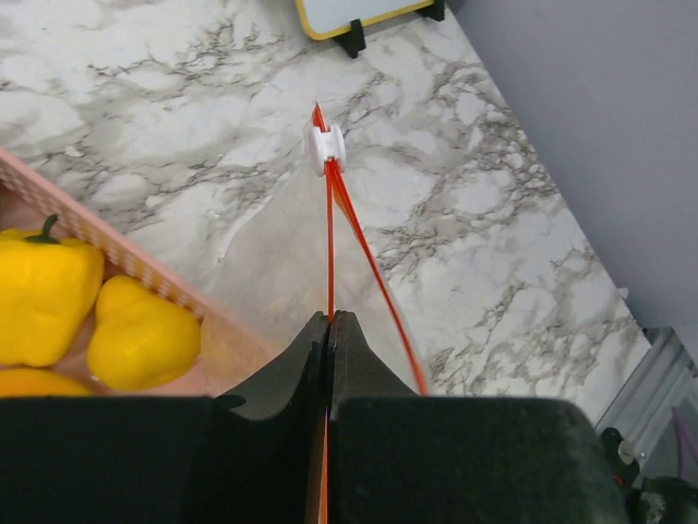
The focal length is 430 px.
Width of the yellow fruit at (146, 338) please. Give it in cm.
about 7.1 centimetres
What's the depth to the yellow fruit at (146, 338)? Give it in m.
about 0.286 metres
